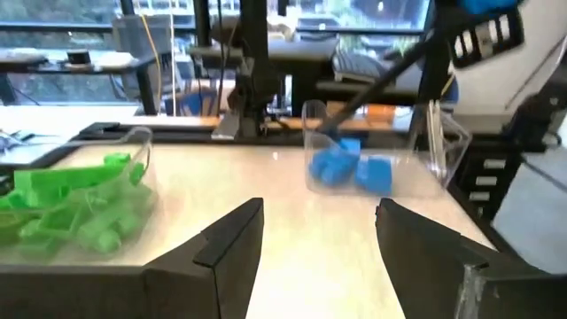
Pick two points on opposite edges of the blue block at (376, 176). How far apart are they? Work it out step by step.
Physical size ≈ 6.2 cm
Endpoints: (355, 176), (392, 176)
Apparent size = 392 - 355 = 37 px
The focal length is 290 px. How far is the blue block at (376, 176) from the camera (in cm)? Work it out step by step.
Distance = focal length × physical size / apparent size = 290 × 6.2 / 37 = 48.6 cm
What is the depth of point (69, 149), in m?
0.574
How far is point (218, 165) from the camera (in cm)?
55.0
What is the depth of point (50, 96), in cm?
295.5
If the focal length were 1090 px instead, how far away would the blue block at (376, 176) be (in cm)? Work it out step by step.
Distance = focal length × physical size / apparent size = 1090 × 6.2 / 37 = 182.6 cm
